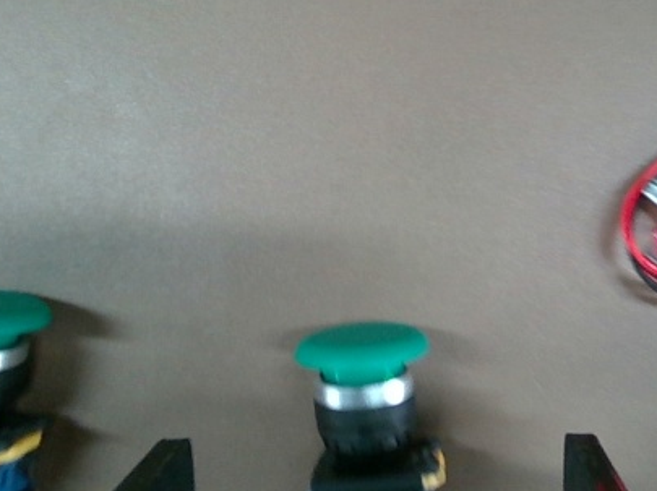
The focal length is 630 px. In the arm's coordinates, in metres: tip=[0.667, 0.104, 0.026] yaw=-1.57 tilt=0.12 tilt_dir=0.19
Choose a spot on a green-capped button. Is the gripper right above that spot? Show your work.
Green-capped button: at (365, 457)
Going straight down, the gripper lands at: (386, 434)
Offset right in the picture: about -0.006 m
Offset up in the picture: about -0.007 m
Picture right, in the arm's axes = (cos(yaw), sin(yaw)) = (cos(-1.57), sin(-1.57)) = (0.001, -1.000)
Picture up, in the arm's axes = (-sin(yaw), cos(yaw)) = (1.000, 0.001)
Move = offset right * picture right + offset up * picture up = -0.006 * (0.001, -1.000) + (-0.007) * (1.000, 0.001) = (-0.007, 0.006) m
Goal = tip + move = (0.667, 0.104) + (-0.007, 0.006) = (0.660, 0.110) m
Length of the move = sqrt((-0.007)^2 + 0.006^2) = 0.009 m
Lined up (within 0.02 m)? 0.009 < 0.02, so yes
